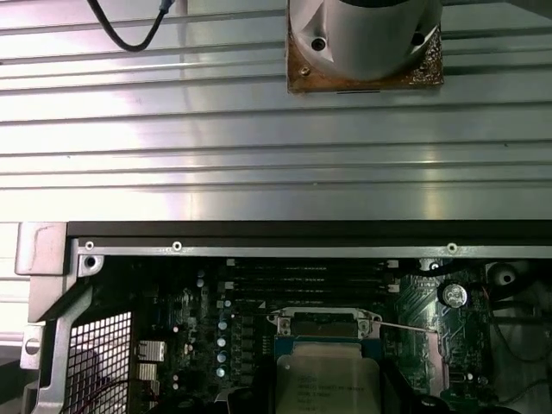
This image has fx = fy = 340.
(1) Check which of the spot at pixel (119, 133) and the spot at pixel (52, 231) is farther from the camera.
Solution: spot at pixel (119, 133)
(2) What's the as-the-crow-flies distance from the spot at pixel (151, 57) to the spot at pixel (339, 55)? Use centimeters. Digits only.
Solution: 20.7
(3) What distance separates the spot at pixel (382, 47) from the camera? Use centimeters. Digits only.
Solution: 29.8
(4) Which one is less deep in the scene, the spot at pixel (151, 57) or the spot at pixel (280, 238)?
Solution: spot at pixel (280, 238)
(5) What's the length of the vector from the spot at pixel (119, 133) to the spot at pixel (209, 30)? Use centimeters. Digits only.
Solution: 14.9
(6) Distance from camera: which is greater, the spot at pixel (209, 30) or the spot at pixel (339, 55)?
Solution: spot at pixel (209, 30)
